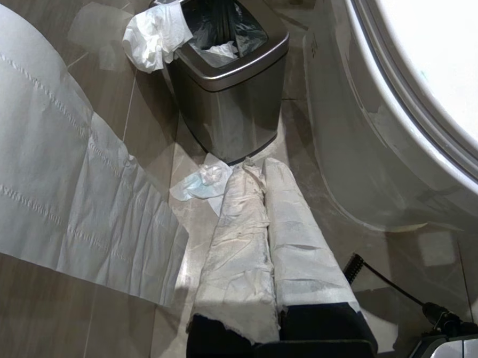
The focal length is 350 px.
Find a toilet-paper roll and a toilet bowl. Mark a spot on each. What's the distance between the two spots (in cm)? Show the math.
Toilet-paper roll: pixel (16, 180), depth ≈ 14.7 cm
Toilet bowl: pixel (436, 70), depth ≈ 31.9 cm
Offset across the image ≈ 30.4 cm
Depth offset = 31.9 - 14.7 = 17.2 cm
Total distance = √(offset across the image² + depth offset²) = √(30.4² + 17.2²) = 34.9 cm
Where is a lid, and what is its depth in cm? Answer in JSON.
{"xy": [476, 47], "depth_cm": 32.8}
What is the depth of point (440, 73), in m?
0.317
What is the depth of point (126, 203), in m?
0.259
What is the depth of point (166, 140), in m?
0.768
